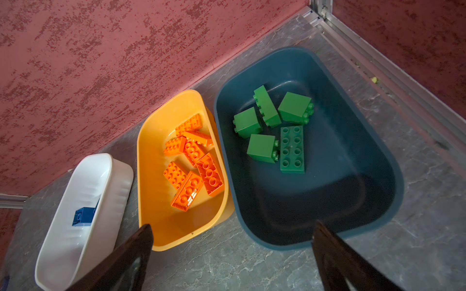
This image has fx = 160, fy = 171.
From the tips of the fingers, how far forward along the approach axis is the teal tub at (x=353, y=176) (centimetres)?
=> 10.2 centimetres.
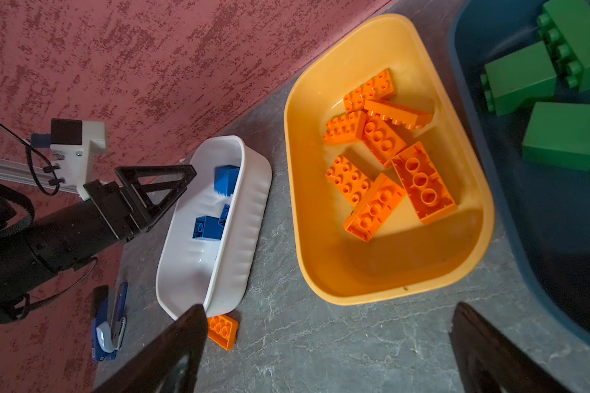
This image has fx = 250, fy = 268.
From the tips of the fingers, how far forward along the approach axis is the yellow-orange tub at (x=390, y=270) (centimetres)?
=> 11.5 centimetres.
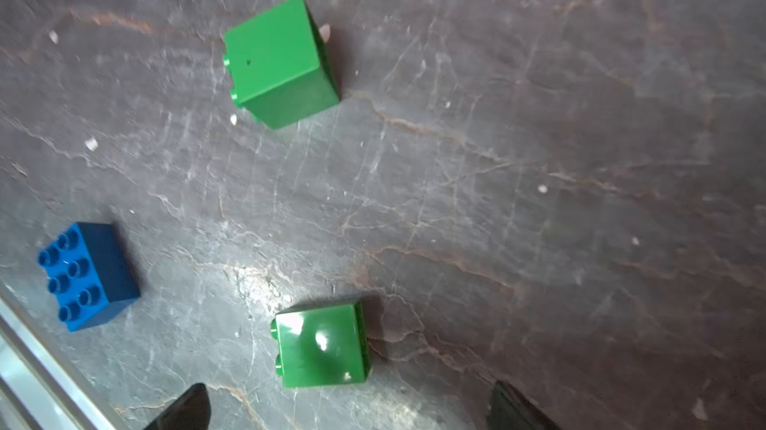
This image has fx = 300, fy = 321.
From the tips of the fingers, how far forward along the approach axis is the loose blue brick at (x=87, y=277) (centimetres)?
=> 7.4 centimetres.
